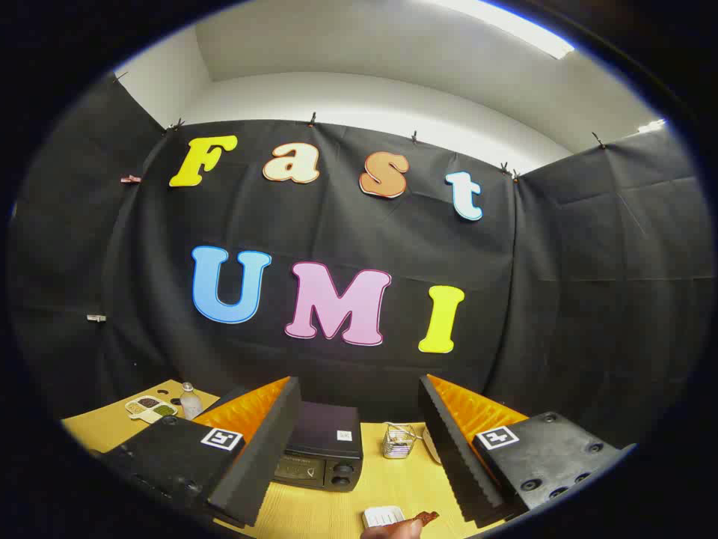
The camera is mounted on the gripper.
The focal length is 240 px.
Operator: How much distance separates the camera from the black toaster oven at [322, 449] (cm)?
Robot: around 32.1 centimeters
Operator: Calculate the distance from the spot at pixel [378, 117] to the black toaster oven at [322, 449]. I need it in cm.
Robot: around 153.2 centimeters
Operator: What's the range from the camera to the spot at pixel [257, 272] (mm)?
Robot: around 835 millimeters
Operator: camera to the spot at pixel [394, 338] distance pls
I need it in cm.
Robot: around 86.2 centimeters
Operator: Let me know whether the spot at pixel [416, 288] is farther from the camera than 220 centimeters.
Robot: no
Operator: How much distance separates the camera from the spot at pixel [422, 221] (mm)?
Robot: around 957 millimeters
